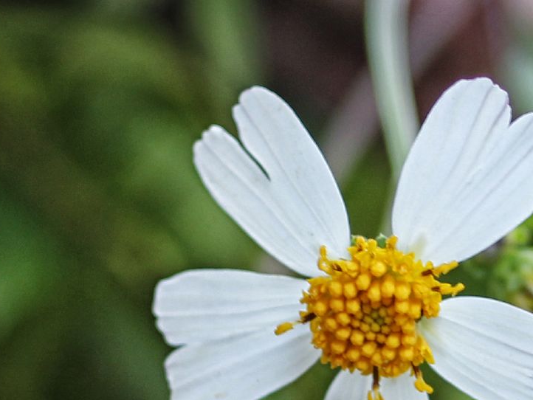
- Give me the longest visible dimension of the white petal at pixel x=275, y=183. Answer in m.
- 0.012 m
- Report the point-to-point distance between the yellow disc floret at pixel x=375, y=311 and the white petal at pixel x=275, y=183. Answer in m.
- 0.012 m
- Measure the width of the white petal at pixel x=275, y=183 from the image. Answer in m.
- 0.007 m
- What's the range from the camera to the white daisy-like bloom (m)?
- 0.091 m
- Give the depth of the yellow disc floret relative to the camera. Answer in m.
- 0.092 m
